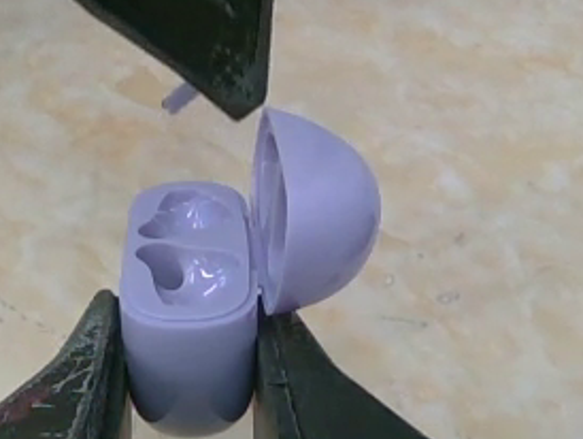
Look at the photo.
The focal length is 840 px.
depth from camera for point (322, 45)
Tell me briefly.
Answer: The camera is 48.4 centimetres from point (322, 45).
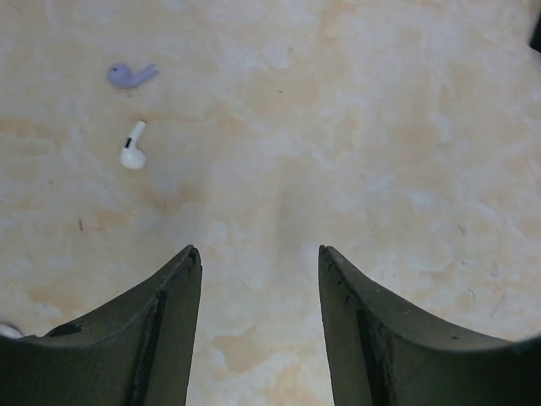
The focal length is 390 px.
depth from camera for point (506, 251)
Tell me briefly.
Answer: The camera is 28.6 centimetres from point (506, 251).
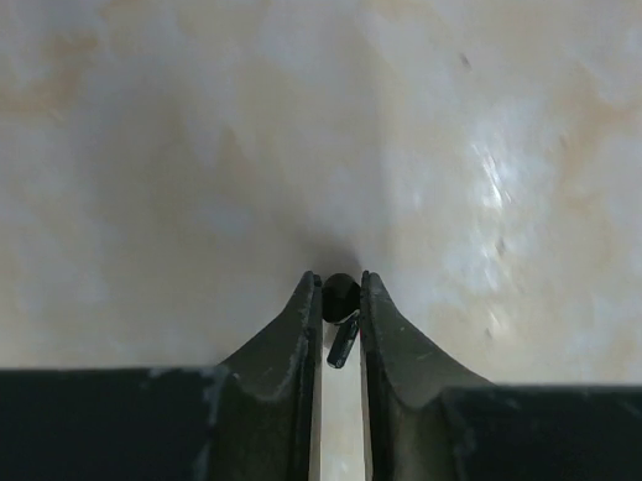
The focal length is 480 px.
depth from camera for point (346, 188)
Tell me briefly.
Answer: The camera is 14.3 centimetres from point (346, 188).
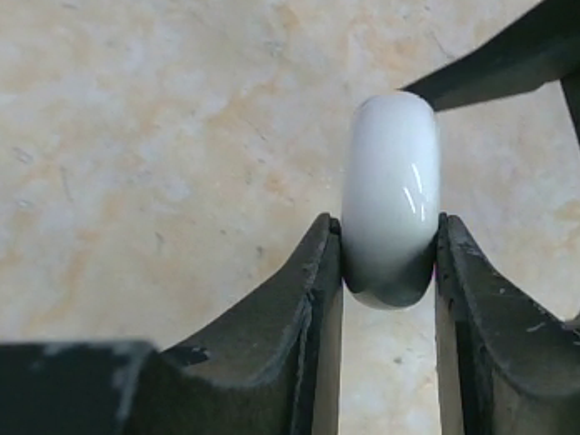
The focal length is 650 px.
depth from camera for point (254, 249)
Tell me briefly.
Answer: The camera is 37.3 centimetres from point (254, 249).
